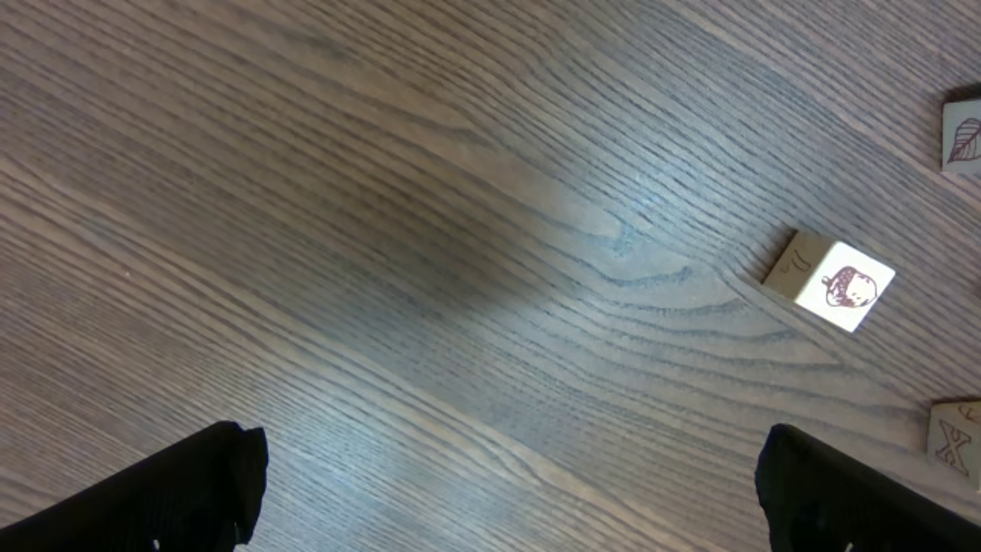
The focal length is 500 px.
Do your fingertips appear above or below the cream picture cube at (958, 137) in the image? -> below
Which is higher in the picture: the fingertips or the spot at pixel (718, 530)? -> the fingertips
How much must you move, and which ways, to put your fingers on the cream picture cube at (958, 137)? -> right by 20 cm, up by 3 cm, forward by 15 cm
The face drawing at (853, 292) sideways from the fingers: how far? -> right by 15 cm
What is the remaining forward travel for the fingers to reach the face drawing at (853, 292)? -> approximately 11 cm
